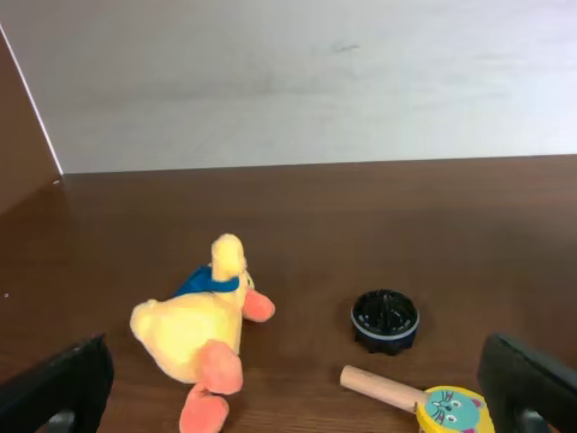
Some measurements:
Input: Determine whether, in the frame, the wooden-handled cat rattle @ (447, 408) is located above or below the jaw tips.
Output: below
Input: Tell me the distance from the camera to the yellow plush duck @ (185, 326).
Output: 10.5 inches
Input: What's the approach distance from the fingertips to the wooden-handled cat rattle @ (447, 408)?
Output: 3.6 inches
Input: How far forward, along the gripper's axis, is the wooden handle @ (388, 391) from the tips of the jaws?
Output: 4.4 inches
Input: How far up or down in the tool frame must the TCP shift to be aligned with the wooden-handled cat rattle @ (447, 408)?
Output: down: 5.4 inches
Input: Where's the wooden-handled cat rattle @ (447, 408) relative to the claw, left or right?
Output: right
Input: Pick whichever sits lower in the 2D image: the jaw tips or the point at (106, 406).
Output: the point at (106, 406)
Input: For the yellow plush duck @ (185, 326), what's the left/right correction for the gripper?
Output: left: 3.0 inches
